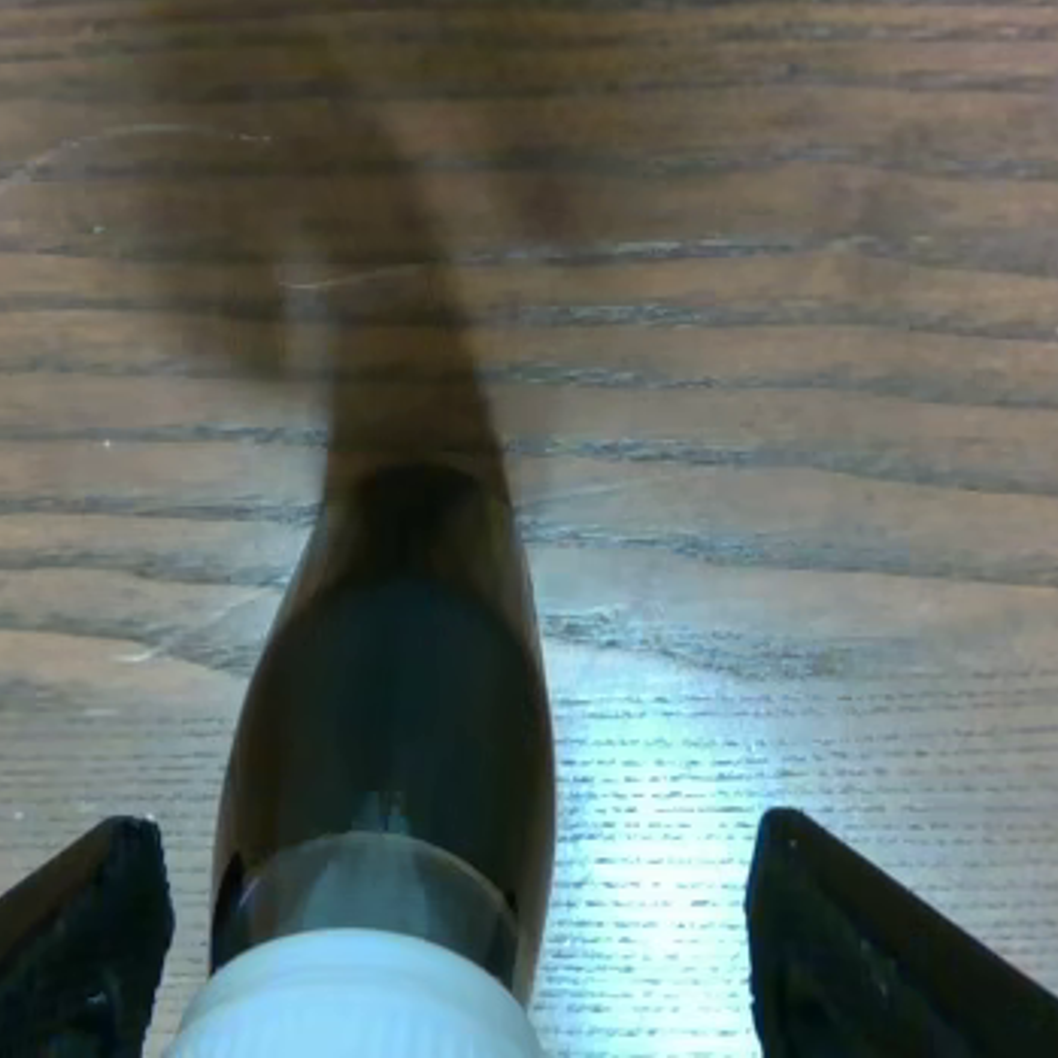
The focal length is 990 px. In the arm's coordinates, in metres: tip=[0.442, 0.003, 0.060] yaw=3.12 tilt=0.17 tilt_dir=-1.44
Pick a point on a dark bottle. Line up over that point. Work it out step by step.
Dark bottle: at (407, 653)
Where the gripper would land: (438, 590)
Offset right in the picture ≈ -0.001 m
Offset up in the picture ≈ 0.015 m (measured parallel to the ground, though from here the point appears below the landing spot)
Picture right, in the arm's axes = (cos(yaw), sin(yaw)) = (cos(3.12), sin(3.12)) = (-1.000, 0.022)
Picture up, in the arm's axes = (-sin(yaw), cos(yaw)) = (-0.022, -1.000)
Move = offset right × picture right + offset up × picture up = -0.001 × (-1.000, 0.022) + 0.015 × (-0.022, -1.000) = (0.001, -0.015) m
New position = tip + move = (0.442, 0.003) + (0.001, -0.015) = (0.443, -0.012) m
Distance to move = √(0.001² + (-0.015)²) = 0.015 m
Lined up before moving (within 0.02 m)? 0.015 < 0.02, so yes
